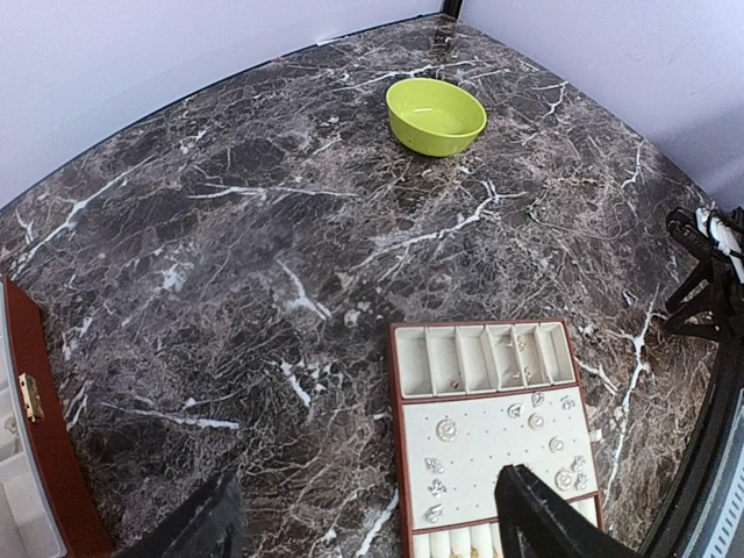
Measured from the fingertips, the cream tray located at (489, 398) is 20.5 centimeters away.
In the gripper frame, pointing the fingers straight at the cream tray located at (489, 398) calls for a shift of 9.0 centimeters right and 10.2 centimeters down.
